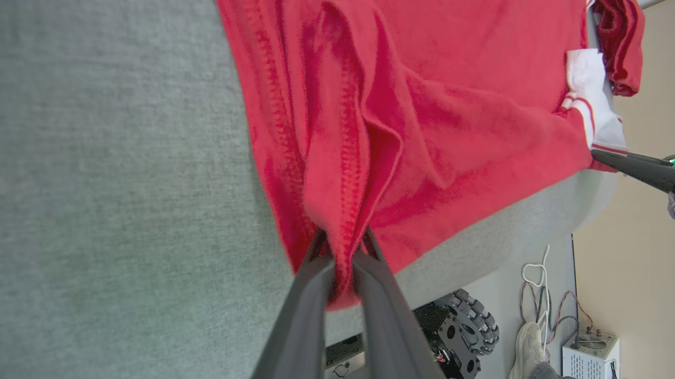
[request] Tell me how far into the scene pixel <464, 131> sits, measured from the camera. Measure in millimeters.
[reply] 148 mm.
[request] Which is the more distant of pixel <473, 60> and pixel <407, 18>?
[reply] Pixel <473, 60>.
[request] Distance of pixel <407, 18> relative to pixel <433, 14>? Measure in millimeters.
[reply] 20 mm.
